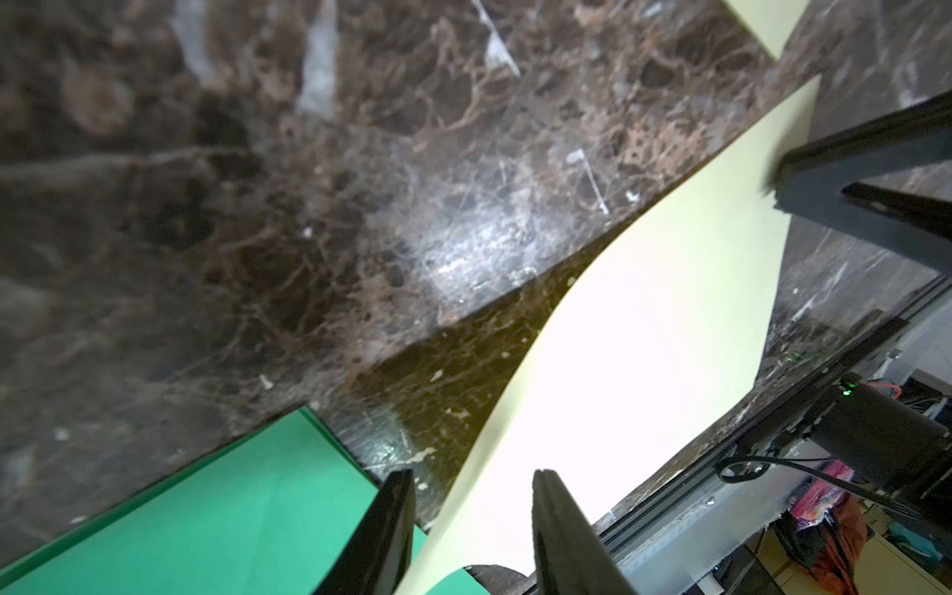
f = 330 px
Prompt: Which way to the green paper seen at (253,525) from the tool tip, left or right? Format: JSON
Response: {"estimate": "left"}

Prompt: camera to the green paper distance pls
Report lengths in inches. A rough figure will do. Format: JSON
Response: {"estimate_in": 4}

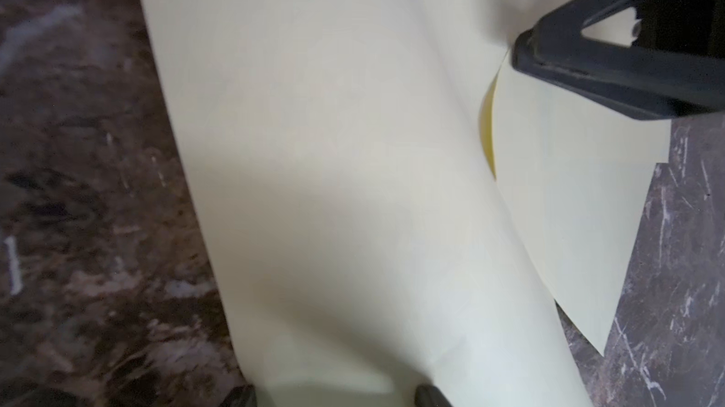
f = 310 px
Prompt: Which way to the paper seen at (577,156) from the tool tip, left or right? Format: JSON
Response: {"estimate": "right"}

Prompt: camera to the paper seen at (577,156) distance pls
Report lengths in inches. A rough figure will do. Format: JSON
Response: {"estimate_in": 7}

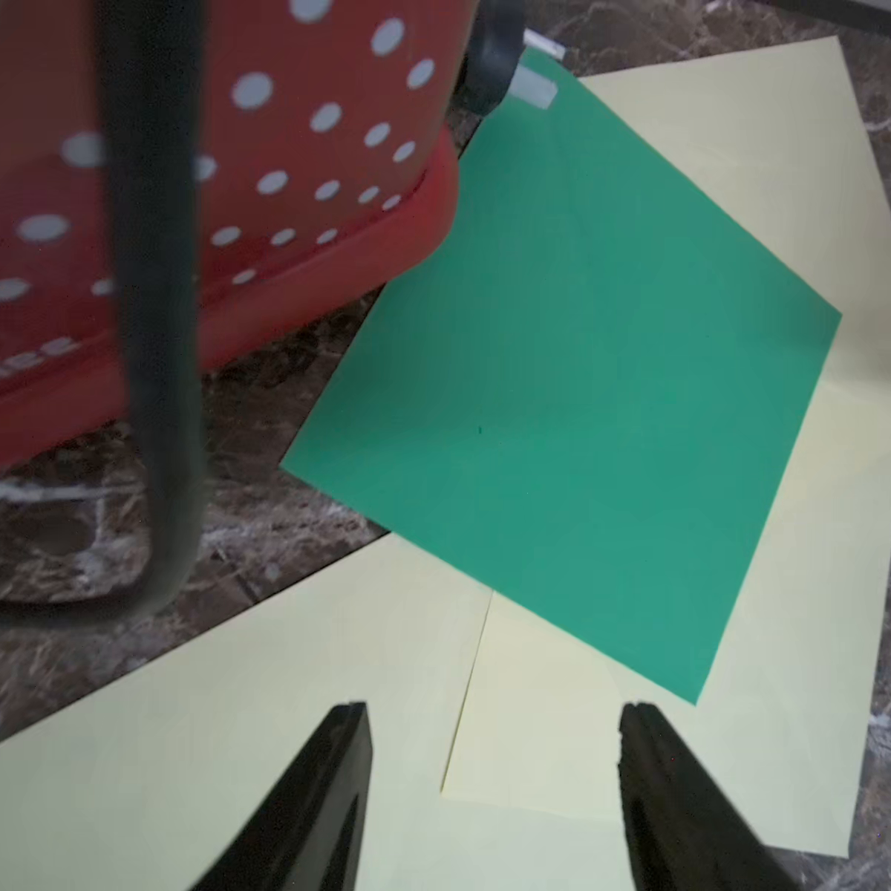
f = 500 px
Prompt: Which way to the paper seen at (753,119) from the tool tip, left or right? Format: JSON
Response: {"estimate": "right"}

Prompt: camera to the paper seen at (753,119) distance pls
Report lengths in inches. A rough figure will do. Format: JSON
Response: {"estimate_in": 9}

